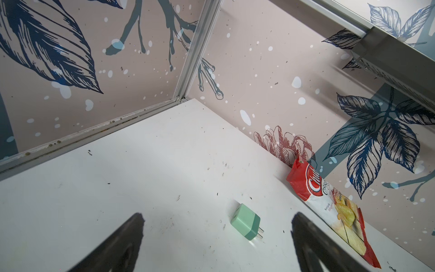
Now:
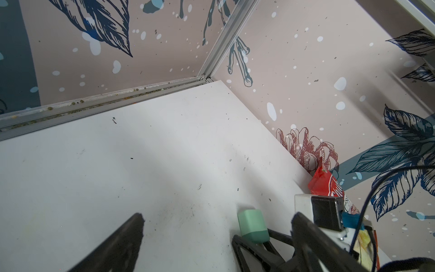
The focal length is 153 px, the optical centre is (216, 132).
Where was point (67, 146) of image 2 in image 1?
[44, 183]
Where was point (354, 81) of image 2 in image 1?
[307, 78]
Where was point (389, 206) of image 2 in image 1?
[367, 182]
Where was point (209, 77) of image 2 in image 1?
[184, 97]
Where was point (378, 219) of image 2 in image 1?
[361, 197]
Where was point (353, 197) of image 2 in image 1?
[333, 181]
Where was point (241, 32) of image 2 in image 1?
[205, 54]
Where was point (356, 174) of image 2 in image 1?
[331, 159]
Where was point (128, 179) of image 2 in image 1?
[106, 203]
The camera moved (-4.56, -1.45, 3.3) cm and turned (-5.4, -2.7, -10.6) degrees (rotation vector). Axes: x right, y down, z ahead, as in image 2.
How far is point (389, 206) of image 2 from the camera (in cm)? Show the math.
Same point in image 1: (367, 182)
Lens distortion: small, but non-square pixels can throw off triangulation
Depth ≈ 49.9 cm
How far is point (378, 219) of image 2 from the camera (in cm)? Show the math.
Same point in image 1: (361, 197)
Lens distortion: small, but non-square pixels can throw off triangulation
Depth ≈ 52.6 cm
